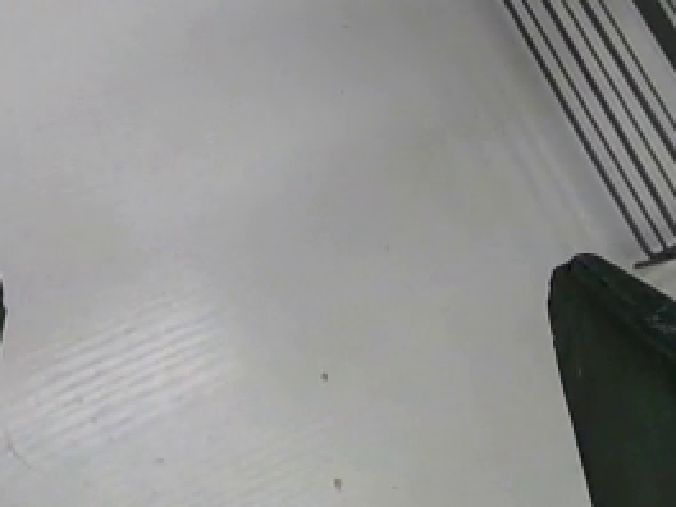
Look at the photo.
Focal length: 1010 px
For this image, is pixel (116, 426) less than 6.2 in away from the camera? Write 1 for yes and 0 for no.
0
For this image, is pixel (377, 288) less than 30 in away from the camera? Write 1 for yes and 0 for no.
1
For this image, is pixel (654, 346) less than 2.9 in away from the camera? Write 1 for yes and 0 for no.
0
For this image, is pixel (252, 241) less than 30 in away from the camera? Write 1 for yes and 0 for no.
1
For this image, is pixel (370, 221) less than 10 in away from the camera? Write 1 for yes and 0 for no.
0
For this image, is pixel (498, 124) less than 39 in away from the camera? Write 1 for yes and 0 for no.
1
